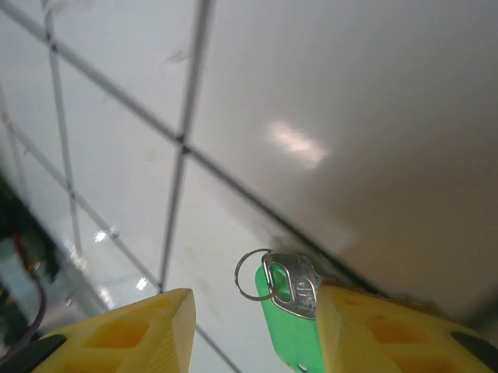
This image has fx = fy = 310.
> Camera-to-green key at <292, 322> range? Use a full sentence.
Relative to the camera, the green key at <292, 322> sits at a depth of 0.108m.
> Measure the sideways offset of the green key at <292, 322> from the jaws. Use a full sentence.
The left/right gap between the gripper fingers and the green key at <292, 322> measures 0.013m to the right.
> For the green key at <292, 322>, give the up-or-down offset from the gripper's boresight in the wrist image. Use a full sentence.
In the eye-in-hand camera, the up/down gap between the gripper's aim and the green key at <292, 322> is 0.018m down.
